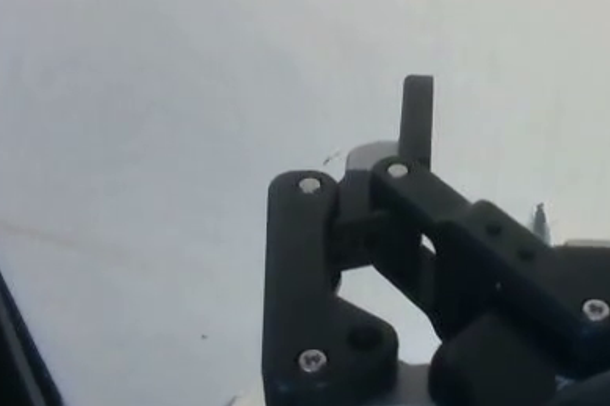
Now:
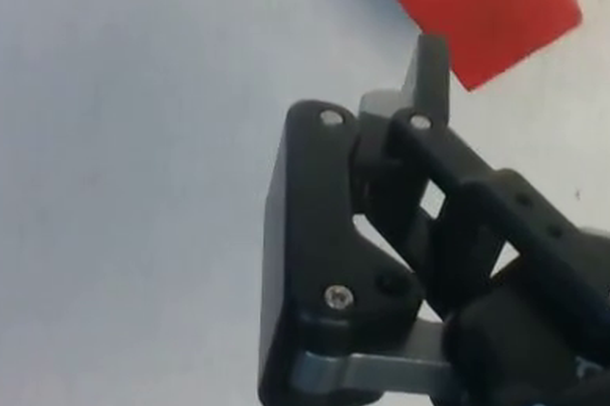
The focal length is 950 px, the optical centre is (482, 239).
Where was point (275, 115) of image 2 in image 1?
out of view
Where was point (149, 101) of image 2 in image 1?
out of view
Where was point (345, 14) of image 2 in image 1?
out of view
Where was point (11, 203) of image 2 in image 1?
out of view
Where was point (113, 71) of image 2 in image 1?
out of view
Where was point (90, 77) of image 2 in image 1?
out of view
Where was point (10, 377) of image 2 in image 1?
out of view
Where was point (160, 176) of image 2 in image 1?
out of view
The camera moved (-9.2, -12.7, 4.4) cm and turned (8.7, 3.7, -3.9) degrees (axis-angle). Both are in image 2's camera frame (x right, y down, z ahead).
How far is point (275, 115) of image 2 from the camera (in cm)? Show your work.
In image 1: out of view, so can't triangulate
Depth ≈ 39.5 cm
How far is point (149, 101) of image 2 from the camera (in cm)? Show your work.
In image 1: out of view, so can't triangulate
Depth ≈ 38.4 cm
